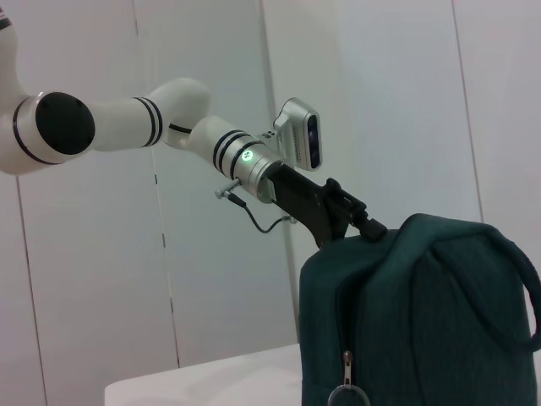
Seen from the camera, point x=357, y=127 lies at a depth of 3.4 ft.
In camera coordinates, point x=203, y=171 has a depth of 4.8 ft.
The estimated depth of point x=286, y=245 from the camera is 4.9 ft.
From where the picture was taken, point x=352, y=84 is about 3.4 ft away.
